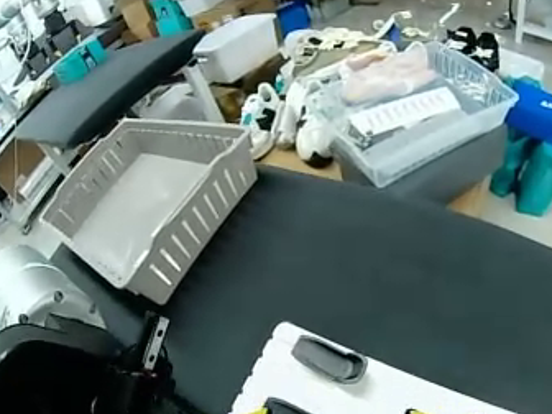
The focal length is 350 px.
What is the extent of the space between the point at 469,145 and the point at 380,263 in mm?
403

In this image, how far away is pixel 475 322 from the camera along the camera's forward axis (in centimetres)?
26.2

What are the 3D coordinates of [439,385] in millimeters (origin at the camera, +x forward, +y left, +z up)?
(238, -135, -147)

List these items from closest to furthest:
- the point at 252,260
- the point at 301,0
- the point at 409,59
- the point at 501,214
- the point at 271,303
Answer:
the point at 271,303
the point at 252,260
the point at 409,59
the point at 501,214
the point at 301,0

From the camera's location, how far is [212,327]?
34.9cm

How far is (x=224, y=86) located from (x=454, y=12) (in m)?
2.505

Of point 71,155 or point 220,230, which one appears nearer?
point 220,230

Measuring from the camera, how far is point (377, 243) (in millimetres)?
352

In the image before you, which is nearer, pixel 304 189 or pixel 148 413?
pixel 148 413

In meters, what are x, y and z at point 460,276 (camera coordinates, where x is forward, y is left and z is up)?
(0.296, -0.178, -0.063)

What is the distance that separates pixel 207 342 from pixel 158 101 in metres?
2.428

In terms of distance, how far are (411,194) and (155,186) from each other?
43.9 centimetres

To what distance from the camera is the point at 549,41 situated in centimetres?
203.9

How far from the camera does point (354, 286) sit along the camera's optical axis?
12.90 inches

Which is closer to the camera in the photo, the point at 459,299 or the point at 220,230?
the point at 459,299

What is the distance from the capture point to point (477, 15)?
101.09 inches

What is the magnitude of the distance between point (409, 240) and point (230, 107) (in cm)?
148.5

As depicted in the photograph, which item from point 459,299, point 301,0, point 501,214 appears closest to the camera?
point 459,299

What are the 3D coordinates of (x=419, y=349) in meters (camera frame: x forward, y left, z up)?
(0.265, -0.125, -0.122)

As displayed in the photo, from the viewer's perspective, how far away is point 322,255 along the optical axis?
0.364m

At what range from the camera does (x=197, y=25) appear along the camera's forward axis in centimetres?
248.7

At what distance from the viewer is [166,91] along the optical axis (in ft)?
8.204

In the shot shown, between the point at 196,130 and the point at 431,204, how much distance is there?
340 millimetres
